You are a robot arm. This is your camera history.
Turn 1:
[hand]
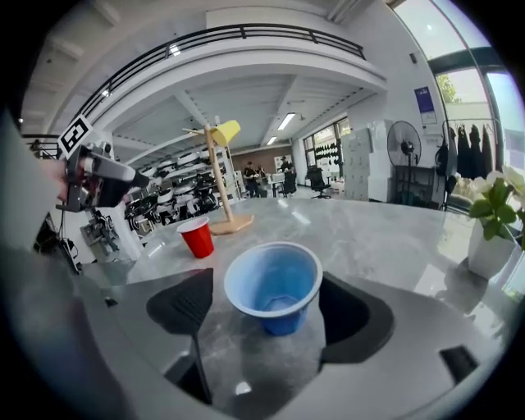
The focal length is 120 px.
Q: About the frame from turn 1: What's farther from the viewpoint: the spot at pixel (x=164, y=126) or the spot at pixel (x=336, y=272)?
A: the spot at pixel (x=164, y=126)
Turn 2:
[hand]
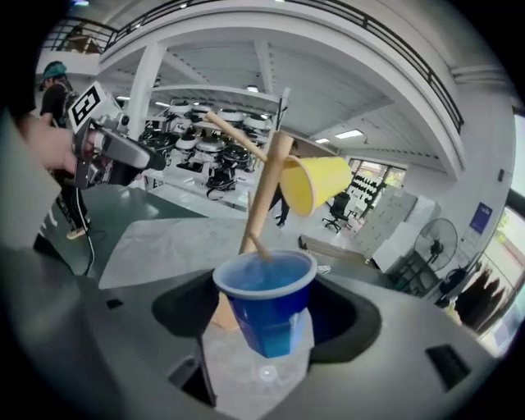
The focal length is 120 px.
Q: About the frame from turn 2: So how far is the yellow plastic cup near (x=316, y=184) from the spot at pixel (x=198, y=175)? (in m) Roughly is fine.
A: 2.2 m
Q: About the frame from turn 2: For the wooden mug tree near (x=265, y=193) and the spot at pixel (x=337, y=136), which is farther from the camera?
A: the spot at pixel (x=337, y=136)
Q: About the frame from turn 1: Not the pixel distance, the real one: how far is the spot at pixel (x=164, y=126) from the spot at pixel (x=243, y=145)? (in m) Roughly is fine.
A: 3.2 m
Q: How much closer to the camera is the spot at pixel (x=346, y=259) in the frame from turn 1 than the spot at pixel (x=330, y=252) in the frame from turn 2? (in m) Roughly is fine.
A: 1.9 m
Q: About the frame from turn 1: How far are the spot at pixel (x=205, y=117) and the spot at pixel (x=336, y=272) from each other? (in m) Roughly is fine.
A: 3.8 m
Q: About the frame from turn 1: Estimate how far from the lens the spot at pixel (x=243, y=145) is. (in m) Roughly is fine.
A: 4.8 m
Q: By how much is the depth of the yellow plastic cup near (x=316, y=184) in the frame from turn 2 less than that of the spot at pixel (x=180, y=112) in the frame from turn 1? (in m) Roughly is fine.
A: 1.8 m
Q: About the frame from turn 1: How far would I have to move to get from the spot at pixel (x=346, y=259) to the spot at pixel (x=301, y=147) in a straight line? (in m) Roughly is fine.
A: 5.9 m
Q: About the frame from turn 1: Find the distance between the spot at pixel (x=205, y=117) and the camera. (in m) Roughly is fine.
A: 2.5 m
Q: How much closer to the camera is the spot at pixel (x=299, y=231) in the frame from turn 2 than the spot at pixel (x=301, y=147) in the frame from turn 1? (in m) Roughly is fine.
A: 2.5 m
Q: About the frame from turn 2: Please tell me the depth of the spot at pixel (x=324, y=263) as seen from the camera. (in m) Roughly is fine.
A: 1.7 m
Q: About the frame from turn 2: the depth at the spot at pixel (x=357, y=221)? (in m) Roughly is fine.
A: 3.5 m
